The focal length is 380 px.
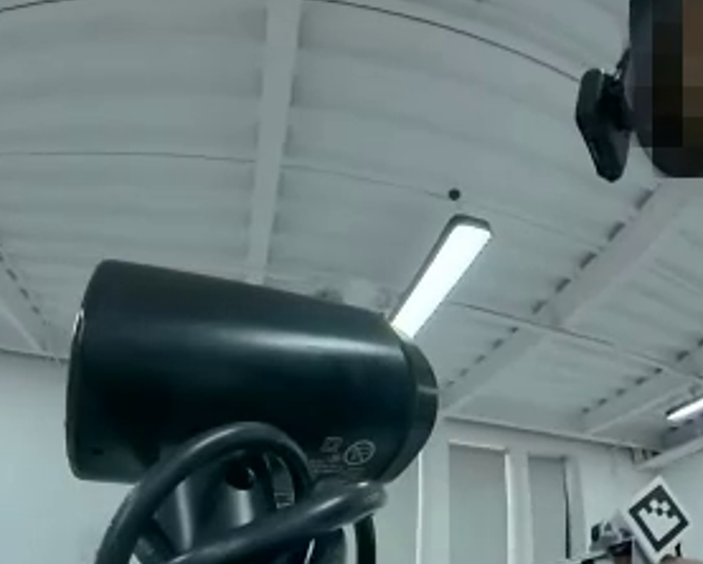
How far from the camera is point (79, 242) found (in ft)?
6.897

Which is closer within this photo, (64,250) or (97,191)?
(97,191)

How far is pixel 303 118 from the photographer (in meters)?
1.712

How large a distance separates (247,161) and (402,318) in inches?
46.43

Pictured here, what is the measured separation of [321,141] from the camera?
180.1 cm

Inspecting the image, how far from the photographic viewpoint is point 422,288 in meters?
2.047

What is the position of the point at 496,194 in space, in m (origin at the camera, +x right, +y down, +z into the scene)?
(0.733, -0.452, 2.063)

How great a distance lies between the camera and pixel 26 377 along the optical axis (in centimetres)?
267.8

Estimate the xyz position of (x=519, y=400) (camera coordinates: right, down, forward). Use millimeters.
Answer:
(1771, 1120, 3925)

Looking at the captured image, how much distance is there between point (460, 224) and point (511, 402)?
288.2 cm

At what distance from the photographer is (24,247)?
2059mm

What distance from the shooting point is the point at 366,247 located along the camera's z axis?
2322 millimetres

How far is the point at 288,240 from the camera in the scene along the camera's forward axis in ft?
7.360

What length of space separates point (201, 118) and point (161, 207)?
0.610m

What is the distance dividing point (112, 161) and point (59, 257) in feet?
3.325

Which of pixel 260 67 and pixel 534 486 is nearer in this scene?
pixel 260 67

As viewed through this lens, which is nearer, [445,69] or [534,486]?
[445,69]

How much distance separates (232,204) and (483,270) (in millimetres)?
1537

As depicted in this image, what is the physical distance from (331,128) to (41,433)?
3.265 meters

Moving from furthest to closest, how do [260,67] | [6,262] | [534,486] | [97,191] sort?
[534,486] → [6,262] → [97,191] → [260,67]

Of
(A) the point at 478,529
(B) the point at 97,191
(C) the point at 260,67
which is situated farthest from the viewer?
(A) the point at 478,529

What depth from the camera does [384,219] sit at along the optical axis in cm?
216.3

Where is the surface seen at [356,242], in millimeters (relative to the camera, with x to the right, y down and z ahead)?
(31, -223, 2290)
